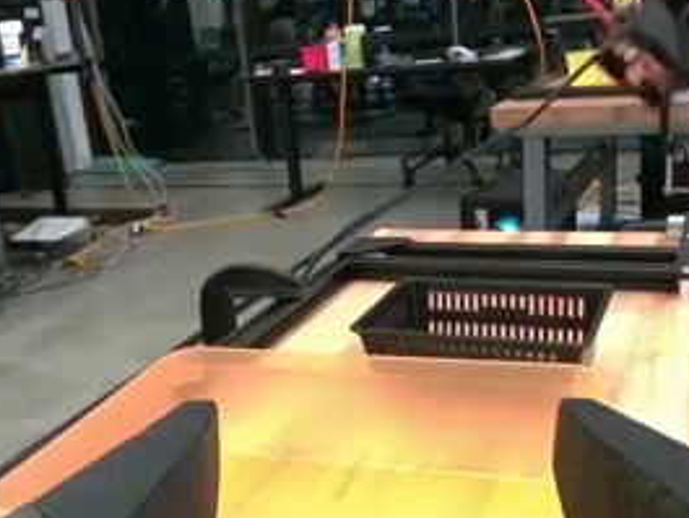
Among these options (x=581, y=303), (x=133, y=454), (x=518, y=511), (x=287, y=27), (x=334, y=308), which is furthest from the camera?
(x=287, y=27)

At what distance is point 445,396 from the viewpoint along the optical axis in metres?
0.469

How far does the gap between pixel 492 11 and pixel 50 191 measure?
2.663 meters

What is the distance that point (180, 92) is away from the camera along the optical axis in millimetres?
5320

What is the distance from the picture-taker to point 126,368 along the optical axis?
2.720m

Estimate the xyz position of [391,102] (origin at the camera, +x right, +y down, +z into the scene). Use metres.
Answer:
(0.263, -0.895, 4.910)

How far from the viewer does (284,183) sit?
5.186 meters

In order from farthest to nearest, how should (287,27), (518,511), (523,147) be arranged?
(287,27)
(523,147)
(518,511)

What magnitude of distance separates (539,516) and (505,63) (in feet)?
12.360

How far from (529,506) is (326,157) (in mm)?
4906

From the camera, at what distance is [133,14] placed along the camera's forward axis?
5.274 metres

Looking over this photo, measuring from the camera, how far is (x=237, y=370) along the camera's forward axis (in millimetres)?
507

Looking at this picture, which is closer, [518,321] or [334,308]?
[518,321]

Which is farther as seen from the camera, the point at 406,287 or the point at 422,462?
the point at 406,287

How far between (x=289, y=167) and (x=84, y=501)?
194.28 inches

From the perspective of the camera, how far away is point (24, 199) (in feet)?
15.666

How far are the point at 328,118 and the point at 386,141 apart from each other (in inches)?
15.69

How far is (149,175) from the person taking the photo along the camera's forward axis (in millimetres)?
5234

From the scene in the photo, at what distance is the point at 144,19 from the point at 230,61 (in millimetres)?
618

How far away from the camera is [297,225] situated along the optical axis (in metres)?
4.379

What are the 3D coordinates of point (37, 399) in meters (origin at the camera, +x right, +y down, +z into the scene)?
(-0.944, 0.431, 2.542)

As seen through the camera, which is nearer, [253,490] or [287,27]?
[253,490]

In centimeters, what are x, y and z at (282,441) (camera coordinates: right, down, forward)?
(-3.8, 11.1, 50.9)
